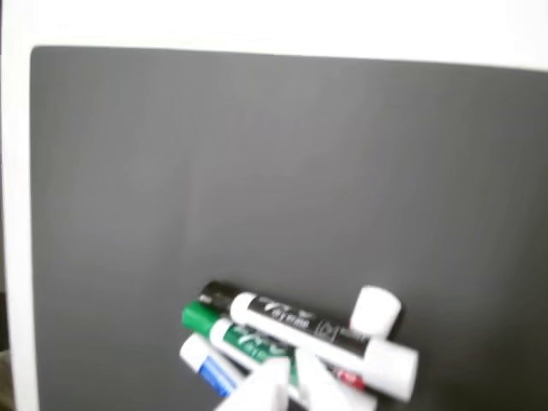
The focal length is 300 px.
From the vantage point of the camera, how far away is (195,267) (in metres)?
0.20

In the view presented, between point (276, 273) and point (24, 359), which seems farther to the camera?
point (24, 359)

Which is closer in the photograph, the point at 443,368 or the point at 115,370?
the point at 443,368

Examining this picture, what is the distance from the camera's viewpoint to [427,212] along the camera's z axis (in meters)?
0.14

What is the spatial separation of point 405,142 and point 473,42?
46 millimetres

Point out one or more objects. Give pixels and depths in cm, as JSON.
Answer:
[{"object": "black-capped marker", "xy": [300, 322], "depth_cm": 14.8}]

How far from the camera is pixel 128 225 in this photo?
0.23m

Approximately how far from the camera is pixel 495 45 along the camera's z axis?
0.12 meters

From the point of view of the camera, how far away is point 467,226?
13.1 cm

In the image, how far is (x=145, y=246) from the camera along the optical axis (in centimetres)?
22.4

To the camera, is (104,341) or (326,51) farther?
(104,341)

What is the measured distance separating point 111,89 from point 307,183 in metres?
0.16

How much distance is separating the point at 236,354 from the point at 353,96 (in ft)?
0.50

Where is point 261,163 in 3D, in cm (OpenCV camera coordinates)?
(-0.6, -2.7, 17.0)

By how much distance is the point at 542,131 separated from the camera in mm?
114

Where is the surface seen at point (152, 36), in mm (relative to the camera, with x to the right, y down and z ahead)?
(-77, -112, 192)

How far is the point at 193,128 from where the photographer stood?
0.19m

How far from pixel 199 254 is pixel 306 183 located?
3.58 inches
